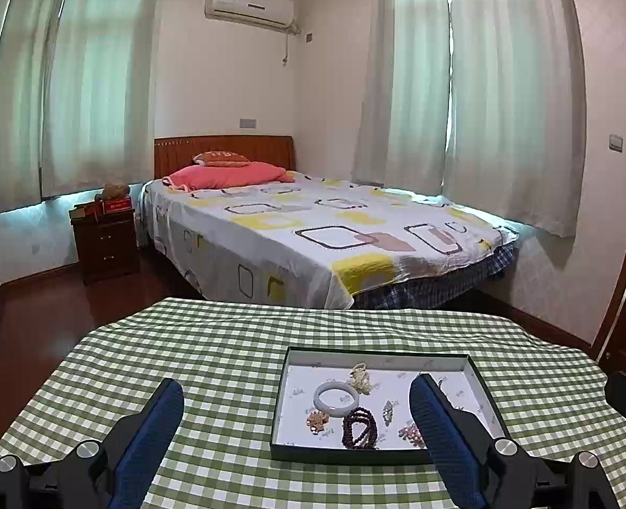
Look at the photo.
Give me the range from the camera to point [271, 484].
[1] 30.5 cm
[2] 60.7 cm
1
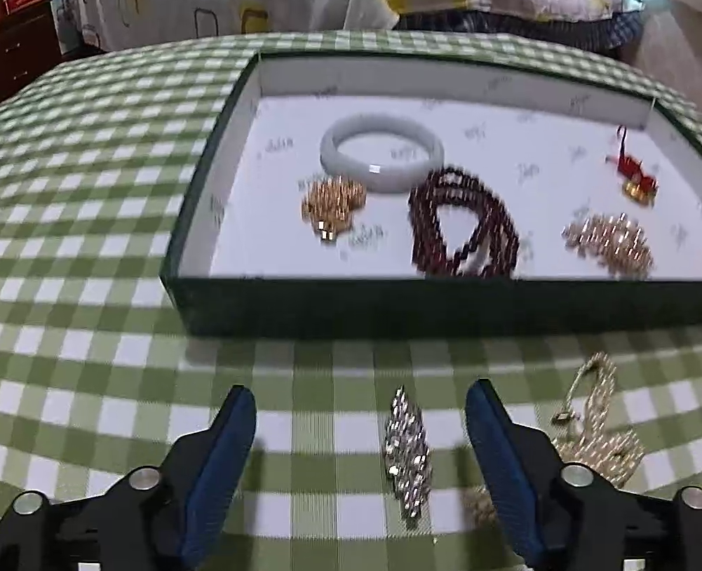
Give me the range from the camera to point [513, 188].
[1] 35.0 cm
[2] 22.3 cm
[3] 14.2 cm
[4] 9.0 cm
2
